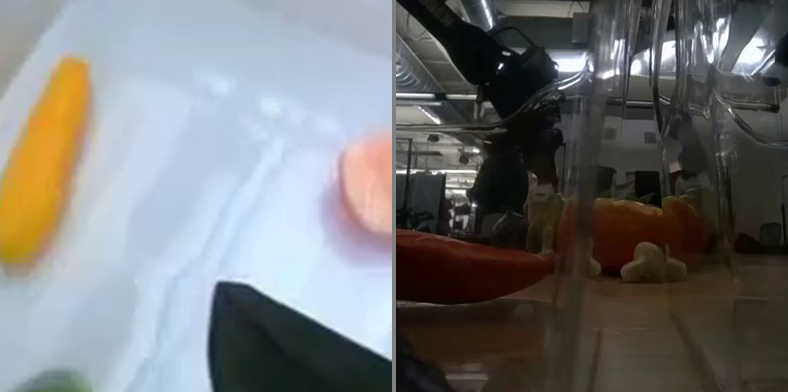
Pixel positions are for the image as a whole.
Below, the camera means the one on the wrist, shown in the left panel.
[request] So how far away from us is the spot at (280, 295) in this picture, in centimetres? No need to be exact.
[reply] 23
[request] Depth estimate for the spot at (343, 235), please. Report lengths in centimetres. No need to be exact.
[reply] 24
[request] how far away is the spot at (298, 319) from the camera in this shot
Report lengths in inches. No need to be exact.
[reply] 4
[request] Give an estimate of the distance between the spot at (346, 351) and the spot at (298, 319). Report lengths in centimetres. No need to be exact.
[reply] 1
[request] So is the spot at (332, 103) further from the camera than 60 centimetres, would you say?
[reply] No.
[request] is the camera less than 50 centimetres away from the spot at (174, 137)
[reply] Yes.
